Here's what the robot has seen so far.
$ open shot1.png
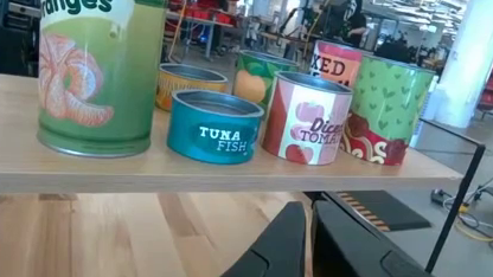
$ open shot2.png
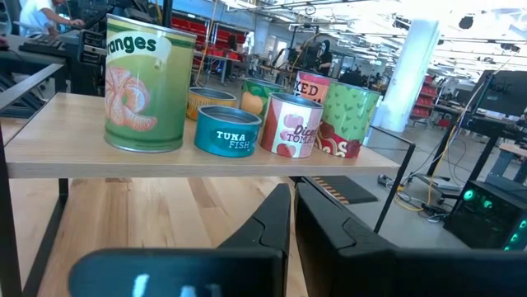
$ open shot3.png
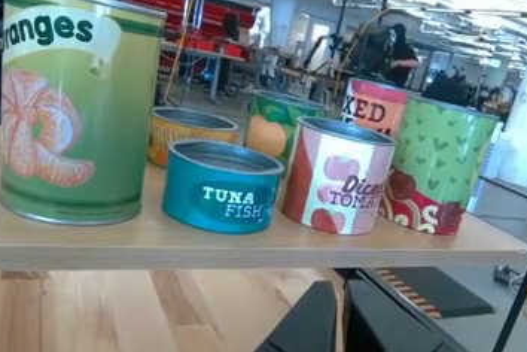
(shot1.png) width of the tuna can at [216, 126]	7 cm
